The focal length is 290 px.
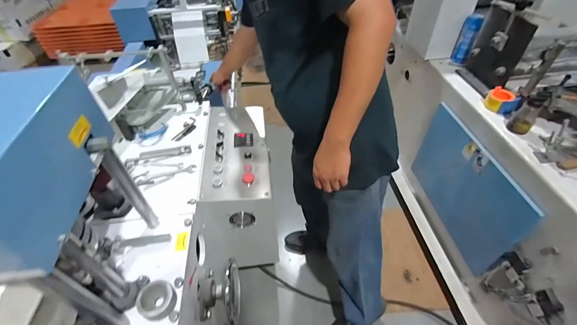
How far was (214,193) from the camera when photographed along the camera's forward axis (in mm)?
902

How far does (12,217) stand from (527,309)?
1304mm

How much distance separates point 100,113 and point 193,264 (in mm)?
444

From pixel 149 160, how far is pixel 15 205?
647 millimetres

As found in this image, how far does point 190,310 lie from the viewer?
73.2 centimetres

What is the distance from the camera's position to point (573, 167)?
0.859 metres

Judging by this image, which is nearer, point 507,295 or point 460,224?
point 507,295

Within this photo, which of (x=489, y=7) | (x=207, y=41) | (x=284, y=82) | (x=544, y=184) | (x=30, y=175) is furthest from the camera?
(x=207, y=41)

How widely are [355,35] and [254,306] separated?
121.0 cm

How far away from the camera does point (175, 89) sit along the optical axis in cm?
116.2

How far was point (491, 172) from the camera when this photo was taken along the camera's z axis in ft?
3.297

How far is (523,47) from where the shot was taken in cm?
97.9

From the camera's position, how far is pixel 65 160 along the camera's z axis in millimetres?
450

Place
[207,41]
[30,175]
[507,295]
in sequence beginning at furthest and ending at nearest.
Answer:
[207,41] > [507,295] > [30,175]

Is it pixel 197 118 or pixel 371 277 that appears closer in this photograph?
pixel 371 277

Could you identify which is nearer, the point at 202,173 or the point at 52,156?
the point at 52,156

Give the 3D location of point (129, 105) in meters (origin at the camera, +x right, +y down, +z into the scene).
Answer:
(-0.623, -0.222, 1.132)

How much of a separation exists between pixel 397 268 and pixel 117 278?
1.217 metres

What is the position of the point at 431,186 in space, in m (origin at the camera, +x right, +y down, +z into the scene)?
(0.661, 0.110, 1.328)

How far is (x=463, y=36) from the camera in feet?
4.032

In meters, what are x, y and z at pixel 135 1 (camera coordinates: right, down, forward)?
(-1.118, -1.173, 2.101)

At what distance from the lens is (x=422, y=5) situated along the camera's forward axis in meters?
1.314

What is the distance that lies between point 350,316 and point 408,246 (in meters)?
0.487
